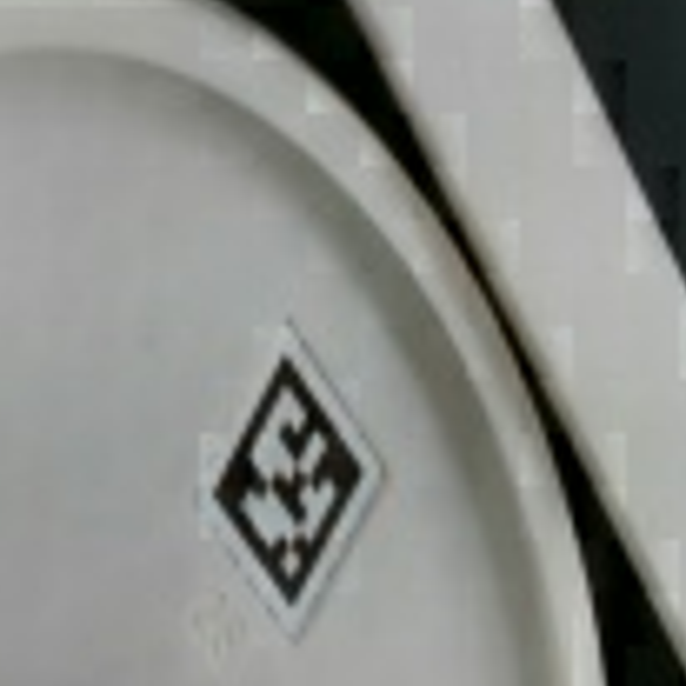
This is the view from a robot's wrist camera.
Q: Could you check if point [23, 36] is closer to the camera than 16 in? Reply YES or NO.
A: YES
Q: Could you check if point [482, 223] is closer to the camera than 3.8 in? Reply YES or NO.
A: NO
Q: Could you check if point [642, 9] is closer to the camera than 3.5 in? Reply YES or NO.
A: NO
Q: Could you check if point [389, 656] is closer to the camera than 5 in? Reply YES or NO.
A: NO
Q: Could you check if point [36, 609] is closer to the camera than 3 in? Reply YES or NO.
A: NO
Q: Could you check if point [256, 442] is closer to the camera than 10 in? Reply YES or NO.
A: YES
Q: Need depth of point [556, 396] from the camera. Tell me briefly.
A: Maybe 7.3 in.
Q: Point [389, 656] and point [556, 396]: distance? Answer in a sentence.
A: My estimate is 1.7 in.
